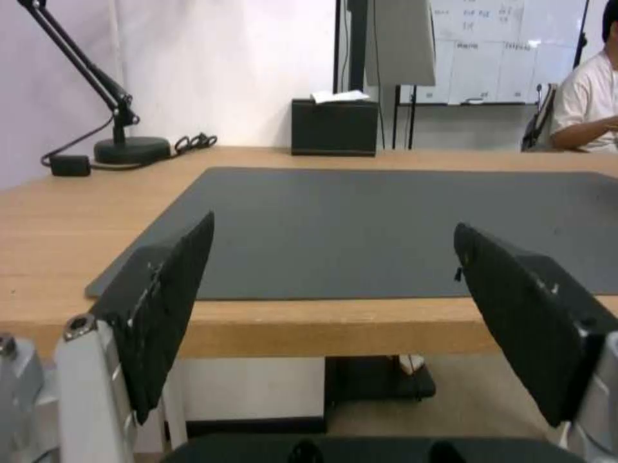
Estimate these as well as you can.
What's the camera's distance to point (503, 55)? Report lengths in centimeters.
273.4
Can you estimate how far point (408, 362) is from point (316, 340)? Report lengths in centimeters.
119.4
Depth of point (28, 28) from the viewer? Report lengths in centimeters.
70.9
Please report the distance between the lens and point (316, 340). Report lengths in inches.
9.4
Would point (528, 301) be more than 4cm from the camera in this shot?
yes
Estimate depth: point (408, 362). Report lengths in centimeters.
130.7
